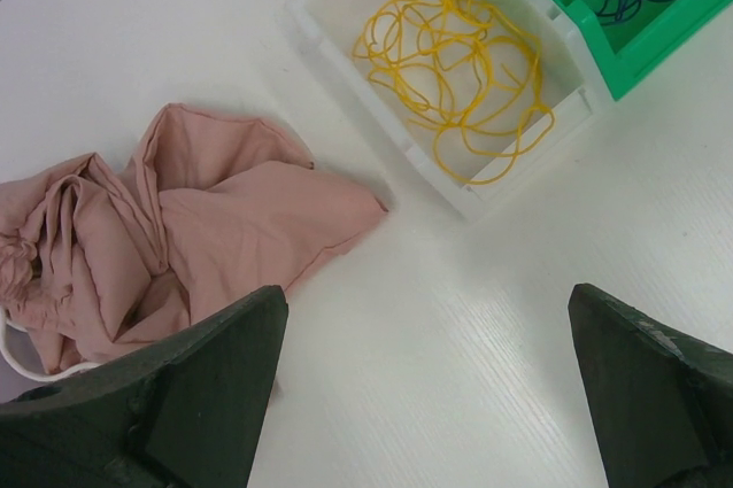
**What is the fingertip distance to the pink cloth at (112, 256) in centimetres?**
30.2 cm

